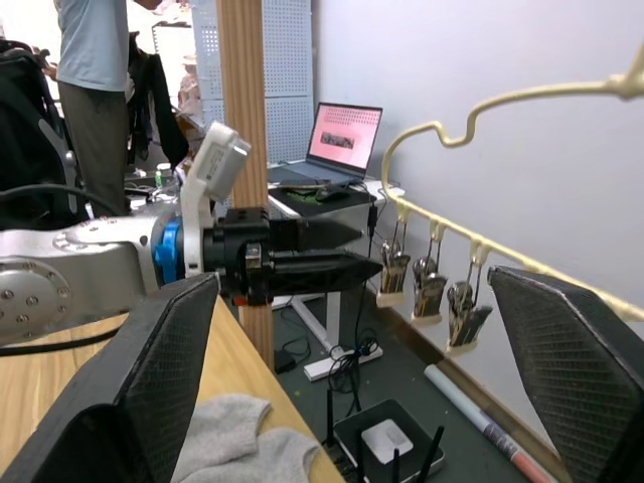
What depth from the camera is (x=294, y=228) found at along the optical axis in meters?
0.261

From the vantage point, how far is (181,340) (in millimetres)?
78

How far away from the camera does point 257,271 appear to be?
0.718 feet

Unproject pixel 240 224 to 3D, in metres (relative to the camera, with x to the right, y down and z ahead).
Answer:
(-0.047, -0.008, 0.228)

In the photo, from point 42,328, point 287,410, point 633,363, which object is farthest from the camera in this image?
point 287,410

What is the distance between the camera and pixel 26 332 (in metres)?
0.206

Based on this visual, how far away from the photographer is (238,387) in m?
0.446

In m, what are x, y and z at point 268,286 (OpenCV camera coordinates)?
(-0.031, 0.027, 0.223)

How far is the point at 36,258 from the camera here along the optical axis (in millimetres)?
197

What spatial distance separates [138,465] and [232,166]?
176 millimetres

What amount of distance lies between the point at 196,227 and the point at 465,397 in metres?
1.304

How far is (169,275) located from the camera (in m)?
0.223

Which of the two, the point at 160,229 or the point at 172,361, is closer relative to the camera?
the point at 172,361

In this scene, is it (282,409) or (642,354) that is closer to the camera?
(642,354)

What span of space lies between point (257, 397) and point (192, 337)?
380 mm

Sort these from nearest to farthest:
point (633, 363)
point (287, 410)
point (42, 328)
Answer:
point (633, 363) < point (42, 328) < point (287, 410)

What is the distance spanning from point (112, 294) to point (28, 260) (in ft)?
0.141

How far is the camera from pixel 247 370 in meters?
0.473

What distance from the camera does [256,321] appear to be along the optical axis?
562 mm

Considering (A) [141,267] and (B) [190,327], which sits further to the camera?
(A) [141,267]

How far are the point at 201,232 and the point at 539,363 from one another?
0.606 ft

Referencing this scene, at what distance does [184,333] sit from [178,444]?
23 millimetres

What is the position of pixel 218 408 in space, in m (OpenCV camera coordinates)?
(-0.108, 0.176, 0.406)
